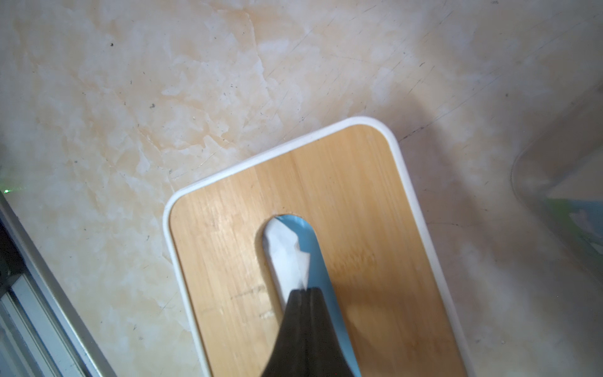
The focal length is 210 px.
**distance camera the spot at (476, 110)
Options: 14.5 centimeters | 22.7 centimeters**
14.5 centimeters

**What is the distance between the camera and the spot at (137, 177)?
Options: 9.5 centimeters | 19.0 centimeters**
19.0 centimeters

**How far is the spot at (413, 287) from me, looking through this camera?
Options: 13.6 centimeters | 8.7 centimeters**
8.7 centimeters

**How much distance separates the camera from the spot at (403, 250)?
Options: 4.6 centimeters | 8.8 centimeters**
8.8 centimeters

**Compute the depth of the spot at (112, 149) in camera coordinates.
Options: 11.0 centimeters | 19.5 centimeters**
19.5 centimeters

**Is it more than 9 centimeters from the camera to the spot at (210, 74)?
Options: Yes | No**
Yes

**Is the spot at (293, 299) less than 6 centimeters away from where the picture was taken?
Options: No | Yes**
No

